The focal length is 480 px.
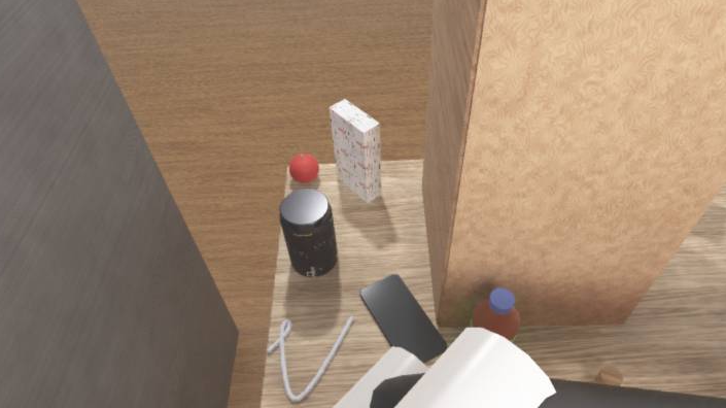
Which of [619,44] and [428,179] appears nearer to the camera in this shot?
[619,44]

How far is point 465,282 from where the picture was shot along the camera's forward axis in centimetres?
65.3

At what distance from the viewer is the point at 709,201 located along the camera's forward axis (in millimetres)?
528

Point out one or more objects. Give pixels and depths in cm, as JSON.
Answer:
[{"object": "jar", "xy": [309, 232], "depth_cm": 72.7}, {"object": "phone", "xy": [403, 318], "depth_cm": 75.2}, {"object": "box", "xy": [356, 149], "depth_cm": 84.2}]

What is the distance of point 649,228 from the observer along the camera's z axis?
563 millimetres

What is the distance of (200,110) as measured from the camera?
7.698 ft

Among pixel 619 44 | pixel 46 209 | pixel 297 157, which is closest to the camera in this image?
pixel 619 44

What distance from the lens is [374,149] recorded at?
33.02 inches

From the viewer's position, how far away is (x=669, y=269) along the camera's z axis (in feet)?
2.62

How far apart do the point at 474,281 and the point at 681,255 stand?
0.42 meters

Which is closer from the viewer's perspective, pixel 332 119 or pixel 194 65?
pixel 332 119

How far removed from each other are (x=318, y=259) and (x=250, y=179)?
1313mm

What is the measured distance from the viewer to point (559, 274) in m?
0.64

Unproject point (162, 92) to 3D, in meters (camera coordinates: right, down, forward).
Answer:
(-1.030, -0.573, 2.465)

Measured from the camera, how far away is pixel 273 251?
5.785ft

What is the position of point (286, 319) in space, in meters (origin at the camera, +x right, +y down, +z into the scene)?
(-0.119, 0.181, 0.762)

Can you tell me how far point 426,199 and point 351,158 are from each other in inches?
6.10

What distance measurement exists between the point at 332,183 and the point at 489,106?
1.835 ft
